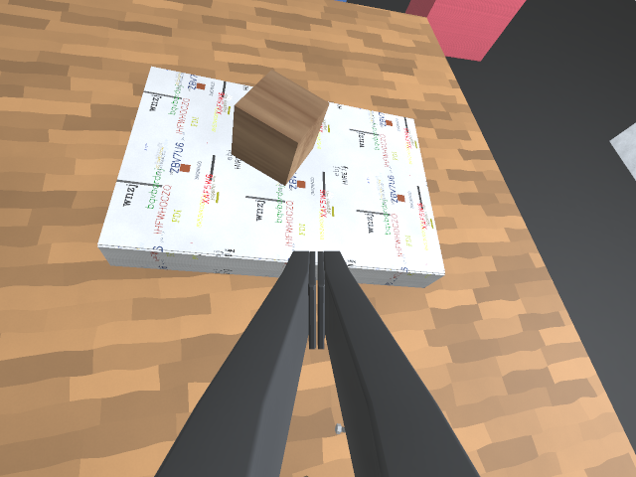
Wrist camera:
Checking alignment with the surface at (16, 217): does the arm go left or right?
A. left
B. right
A
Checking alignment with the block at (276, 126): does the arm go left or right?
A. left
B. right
A
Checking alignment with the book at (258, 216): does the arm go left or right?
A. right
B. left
B
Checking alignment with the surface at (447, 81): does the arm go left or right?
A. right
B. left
A
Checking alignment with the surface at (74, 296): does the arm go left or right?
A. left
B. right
A
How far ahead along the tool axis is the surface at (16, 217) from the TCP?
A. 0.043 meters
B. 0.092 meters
B
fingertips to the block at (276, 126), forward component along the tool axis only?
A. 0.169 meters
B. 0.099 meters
B
